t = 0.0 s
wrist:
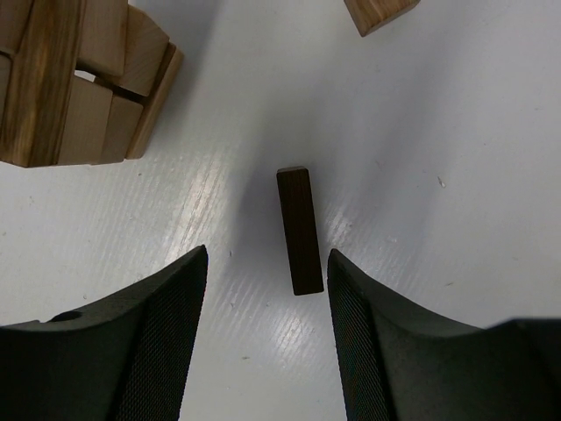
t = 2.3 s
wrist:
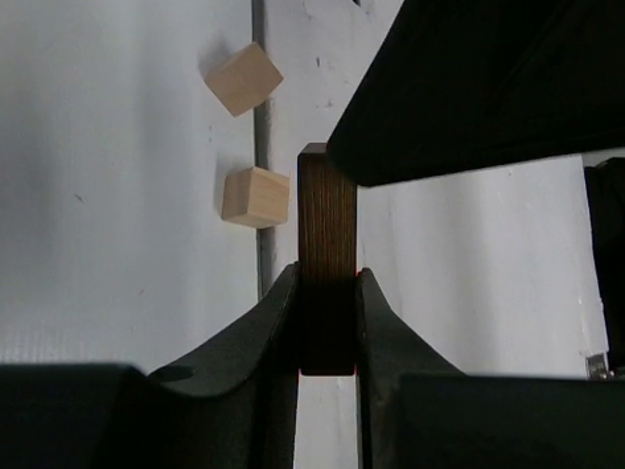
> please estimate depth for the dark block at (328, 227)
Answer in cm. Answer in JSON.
{"result_cm": 12.8}
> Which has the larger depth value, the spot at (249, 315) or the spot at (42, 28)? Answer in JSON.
{"result": "spot at (42, 28)"}
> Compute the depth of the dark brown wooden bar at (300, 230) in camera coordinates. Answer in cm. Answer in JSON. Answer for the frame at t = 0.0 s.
{"result_cm": 15.9}
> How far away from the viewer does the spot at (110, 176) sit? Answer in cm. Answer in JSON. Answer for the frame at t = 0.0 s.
{"result_cm": 18.3}
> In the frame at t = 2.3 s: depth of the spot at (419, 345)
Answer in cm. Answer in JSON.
{"result_cm": 8.9}
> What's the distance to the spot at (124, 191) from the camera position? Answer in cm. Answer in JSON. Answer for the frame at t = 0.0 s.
{"result_cm": 18.5}
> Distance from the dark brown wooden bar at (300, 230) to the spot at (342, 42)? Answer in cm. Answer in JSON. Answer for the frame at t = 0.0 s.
{"result_cm": 9.7}
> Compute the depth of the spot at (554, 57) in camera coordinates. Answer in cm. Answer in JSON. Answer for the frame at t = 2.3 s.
{"result_cm": 8.9}
